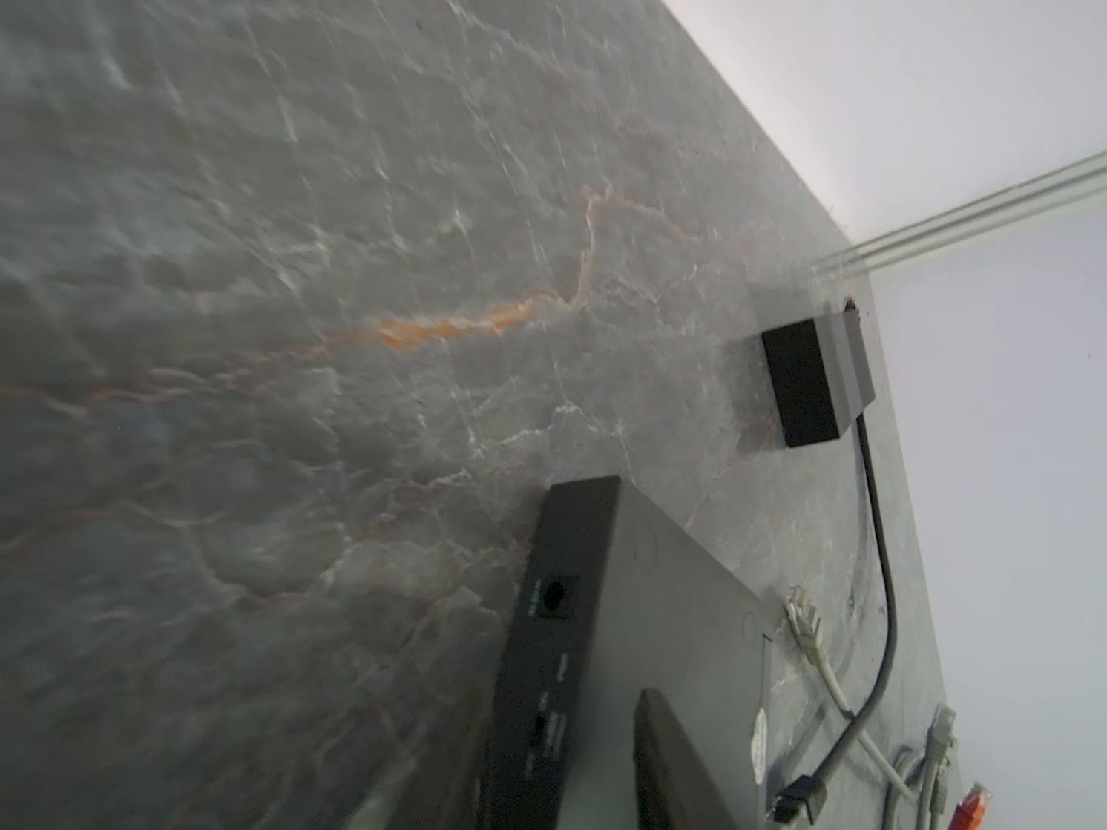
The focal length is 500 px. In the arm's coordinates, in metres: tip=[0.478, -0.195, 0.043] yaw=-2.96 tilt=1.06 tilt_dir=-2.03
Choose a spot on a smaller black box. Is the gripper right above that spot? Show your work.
Smaller black box: at (820, 369)
Going straight down, the gripper lands at: (508, 720)
Offset right in the picture ~ 0.207 m
Offset up in the picture ~ 0.138 m
Picture right, in the arm's axes = (cos(yaw), sin(yaw)) = (cos(-2.96), sin(-2.96)) = (-0.984, -0.181)
Picture up, in the arm's axes = (-sin(yaw), cos(yaw)) = (0.181, -0.984)
Move = offset right * picture right + offset up * picture up = 0.207 * (-0.984, -0.181) + 0.138 * (0.181, -0.984) = (-0.179, -0.173) m
New position = tip + move = (0.478, -0.195) + (-0.179, -0.173) = (0.299, -0.368) m
Length of the move = sqrt((-0.179)**2 + (-0.173)**2) = 0.249 m
Lined up (within 0.02 m)? 0.249 >= 0.02, so no
